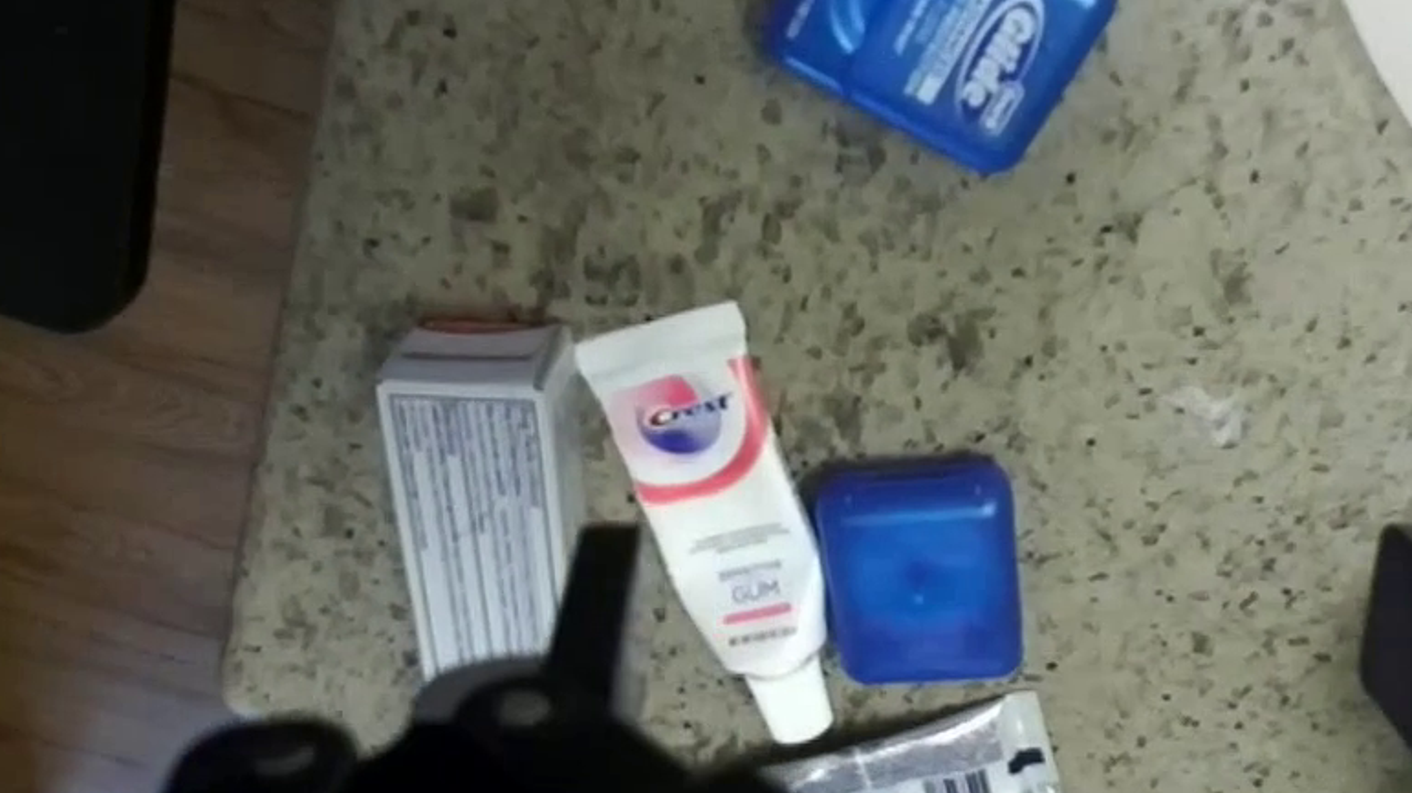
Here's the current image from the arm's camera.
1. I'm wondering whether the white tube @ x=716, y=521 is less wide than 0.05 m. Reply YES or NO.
YES
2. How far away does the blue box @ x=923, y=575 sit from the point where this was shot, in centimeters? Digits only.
28.4
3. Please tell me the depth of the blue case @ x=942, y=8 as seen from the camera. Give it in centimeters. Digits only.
22.7
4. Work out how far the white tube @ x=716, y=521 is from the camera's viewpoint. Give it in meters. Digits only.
0.294
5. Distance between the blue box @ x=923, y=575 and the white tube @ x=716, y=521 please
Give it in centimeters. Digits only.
4.6
